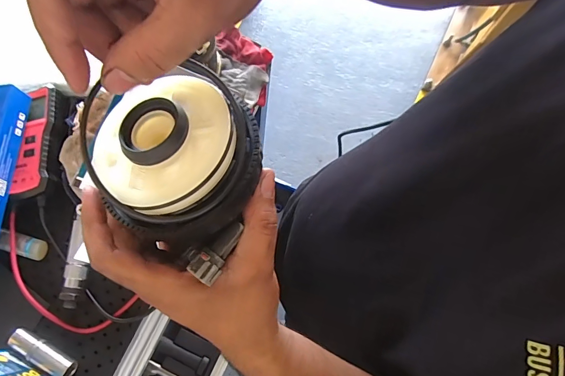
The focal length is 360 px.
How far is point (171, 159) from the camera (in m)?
0.179
